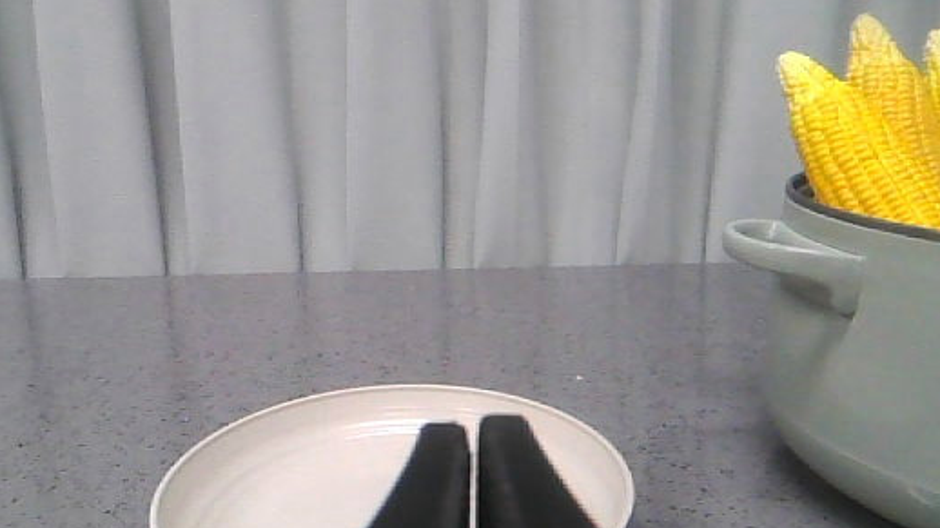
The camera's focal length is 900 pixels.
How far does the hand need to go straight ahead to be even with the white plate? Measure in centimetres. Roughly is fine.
~22 cm
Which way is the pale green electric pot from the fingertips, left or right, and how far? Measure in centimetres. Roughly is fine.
Right: 17 cm
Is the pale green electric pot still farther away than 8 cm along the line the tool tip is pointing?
Yes
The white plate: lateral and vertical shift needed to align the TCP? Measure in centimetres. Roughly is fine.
Left: 9 cm, down: 17 cm
